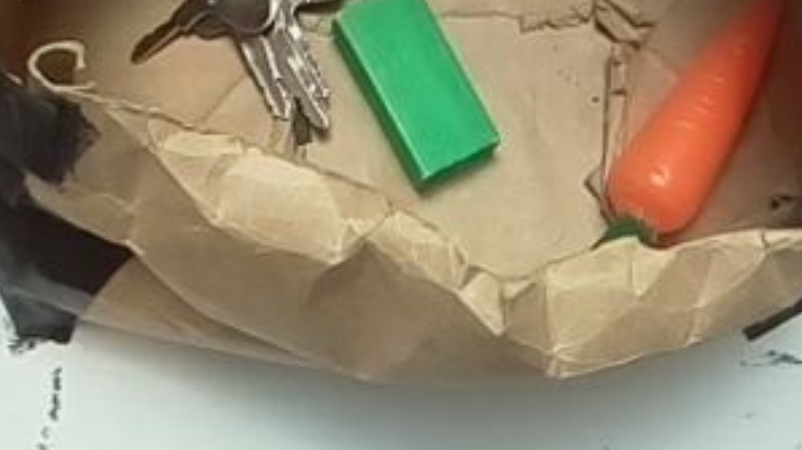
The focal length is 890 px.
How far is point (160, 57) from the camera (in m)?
0.301
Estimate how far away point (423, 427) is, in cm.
29.0
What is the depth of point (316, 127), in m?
0.295
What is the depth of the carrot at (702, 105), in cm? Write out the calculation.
Actual size: about 2.3 cm
Edges: (676, 89), (741, 128)
Size in the image = sqrt((741 - 676)^2 + (128 - 89)^2) = 76 px
Depth = focal length * actual size / size in the image = 890 * 2.3 / 76 = 26.9 cm
